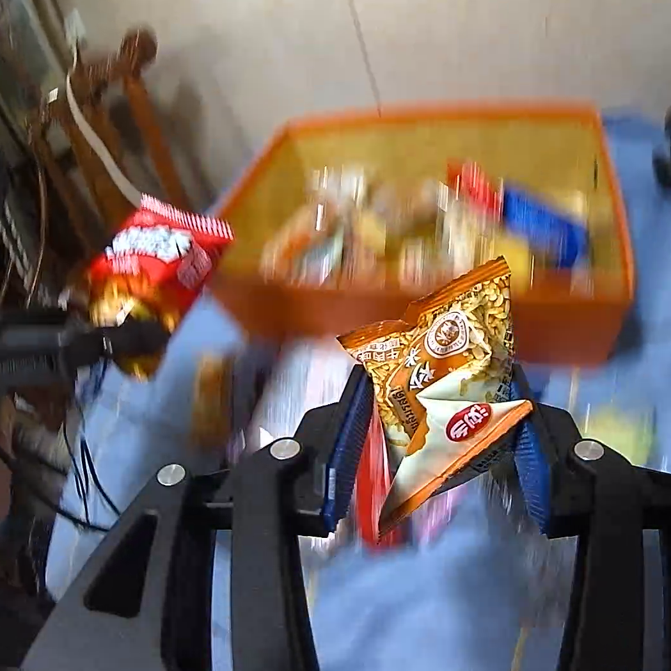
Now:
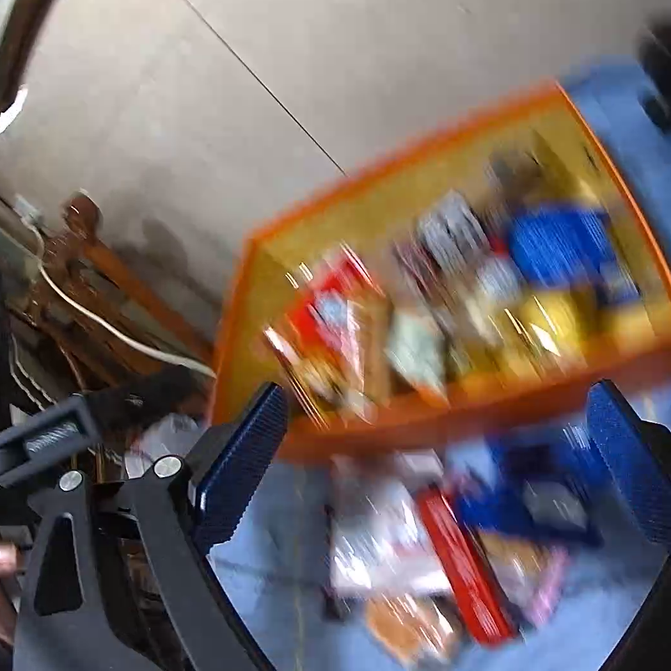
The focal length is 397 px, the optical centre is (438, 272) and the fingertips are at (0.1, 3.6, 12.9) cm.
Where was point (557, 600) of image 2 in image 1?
[445, 525]
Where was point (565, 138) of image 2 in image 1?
[582, 154]
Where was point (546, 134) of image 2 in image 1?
[569, 144]
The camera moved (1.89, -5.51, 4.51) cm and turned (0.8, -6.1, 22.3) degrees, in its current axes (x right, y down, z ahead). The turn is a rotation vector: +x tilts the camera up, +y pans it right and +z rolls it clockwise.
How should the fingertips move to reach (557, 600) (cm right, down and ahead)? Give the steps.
Match in image 1: (445, 525)
Lens distortion: too large to triangulate
Depth: about 18.7 cm
Right of the camera: about 8.0 cm
Down from the camera: about 21.9 cm
From the fingertips = (right, down, depth) - fingertips = (8.0, 21.9, 18.7) - (0.1, 3.6, 12.9) = (7.9, 18.3, 5.8) cm
Between the fingers? no
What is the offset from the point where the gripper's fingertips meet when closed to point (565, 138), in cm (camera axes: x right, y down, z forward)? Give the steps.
Match in image 1: (582, 154)
Lens distortion: too large to triangulate
Depth: about 30.0 cm
Right of the camera: about 10.4 cm
Down from the camera: about -11.0 cm
From the fingertips = (right, down, depth) - fingertips = (10.4, -11.0, 30.0) - (0.1, 3.6, 12.9) = (10.3, -14.6, 17.1) cm
Between the fingers? no
